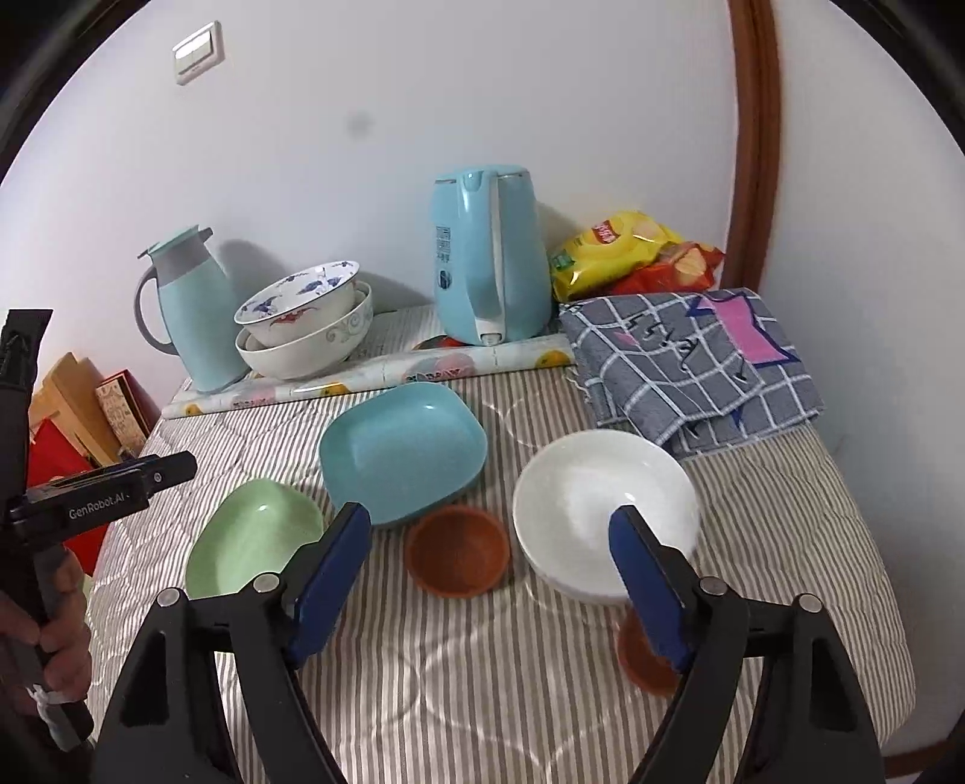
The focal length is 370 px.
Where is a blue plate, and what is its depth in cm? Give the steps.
Position in the image: (410, 447)
Opposite edges: (327, 491), (474, 417)
Apparent size = √((474 - 327)² + (491 - 417)²) = 165 px
True size ≈ 14.5 cm
Distance = focal length × true size / apparent size = 370 × 14.5 / 165 = 32.5 cm
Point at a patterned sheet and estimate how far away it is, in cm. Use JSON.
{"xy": [507, 684], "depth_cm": 19.3}
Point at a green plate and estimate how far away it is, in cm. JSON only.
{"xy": [259, 526], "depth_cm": 28.1}
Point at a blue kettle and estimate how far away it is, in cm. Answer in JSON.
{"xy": [494, 295], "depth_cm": 34.2}
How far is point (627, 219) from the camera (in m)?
0.422
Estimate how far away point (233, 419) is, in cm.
40.5
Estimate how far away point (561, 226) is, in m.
0.489
